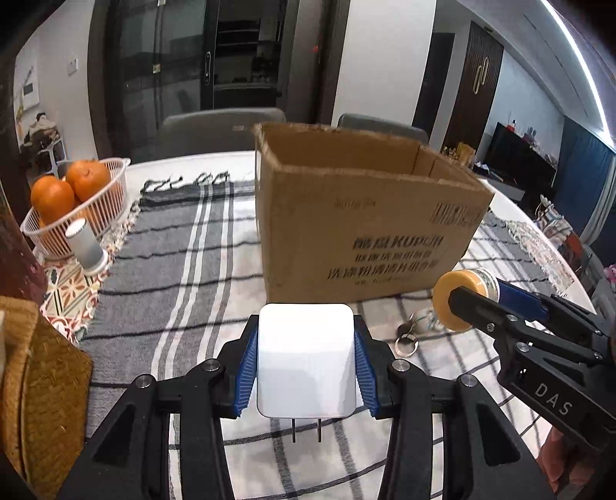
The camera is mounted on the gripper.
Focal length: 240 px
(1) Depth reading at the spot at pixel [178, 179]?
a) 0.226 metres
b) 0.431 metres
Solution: b
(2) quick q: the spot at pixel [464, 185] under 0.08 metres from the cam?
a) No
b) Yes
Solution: a
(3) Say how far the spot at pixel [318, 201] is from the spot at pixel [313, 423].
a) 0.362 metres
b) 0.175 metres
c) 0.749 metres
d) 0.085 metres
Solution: b
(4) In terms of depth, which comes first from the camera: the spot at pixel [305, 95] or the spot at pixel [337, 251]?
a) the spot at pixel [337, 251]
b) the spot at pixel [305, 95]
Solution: a
